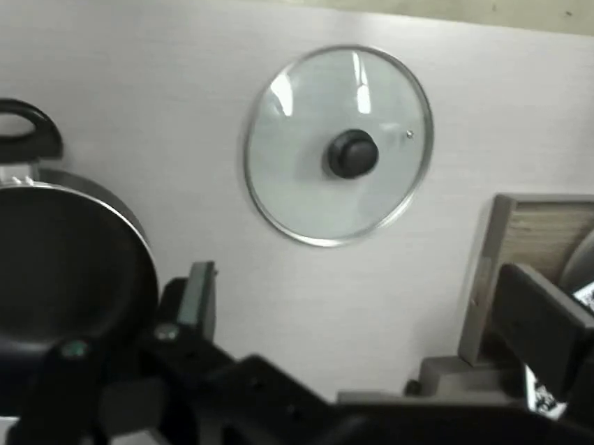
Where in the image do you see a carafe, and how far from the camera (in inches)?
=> There isn't a carafe in this view.
What is the distance between the camera and pixel 295,139 (inches)?
=> 24.0 in
Point to the round knob.
=> 354,154
Give an estimate of the distance between pixel 176,110 and pixel 106,53. Use inches.
=> 3.6 in
